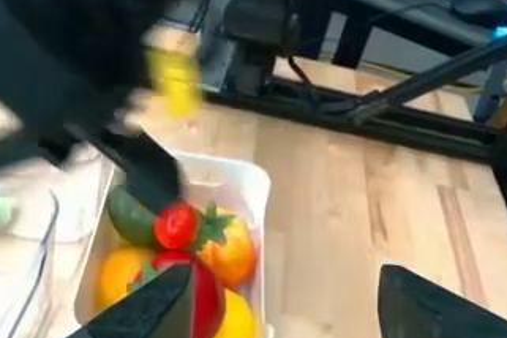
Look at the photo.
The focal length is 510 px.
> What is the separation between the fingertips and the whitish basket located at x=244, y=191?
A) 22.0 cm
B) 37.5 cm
B
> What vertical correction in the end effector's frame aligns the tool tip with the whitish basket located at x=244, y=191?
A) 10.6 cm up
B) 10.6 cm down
B
